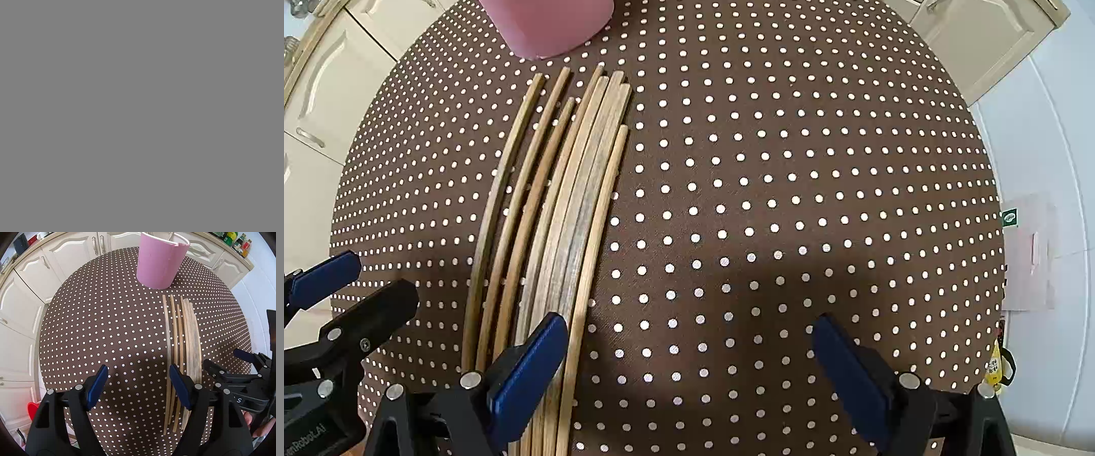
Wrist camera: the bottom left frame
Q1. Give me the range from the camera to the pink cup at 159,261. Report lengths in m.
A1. About 0.130 m

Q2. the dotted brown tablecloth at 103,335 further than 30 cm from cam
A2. No

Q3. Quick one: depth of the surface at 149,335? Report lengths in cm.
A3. About 16.9 cm

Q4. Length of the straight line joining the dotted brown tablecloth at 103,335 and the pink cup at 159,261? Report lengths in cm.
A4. About 14.7 cm

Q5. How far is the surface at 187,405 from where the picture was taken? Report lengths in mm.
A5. About 63 mm

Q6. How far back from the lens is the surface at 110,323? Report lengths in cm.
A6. About 16.7 cm

